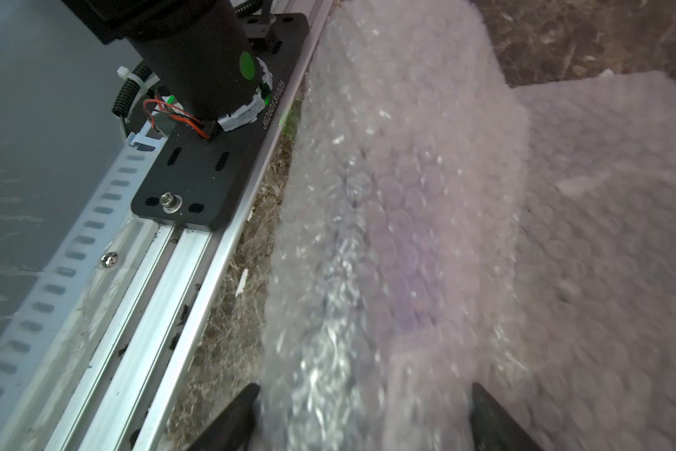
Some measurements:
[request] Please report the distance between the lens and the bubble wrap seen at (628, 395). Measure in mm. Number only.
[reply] 110
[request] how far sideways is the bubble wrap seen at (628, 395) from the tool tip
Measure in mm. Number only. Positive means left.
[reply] -109
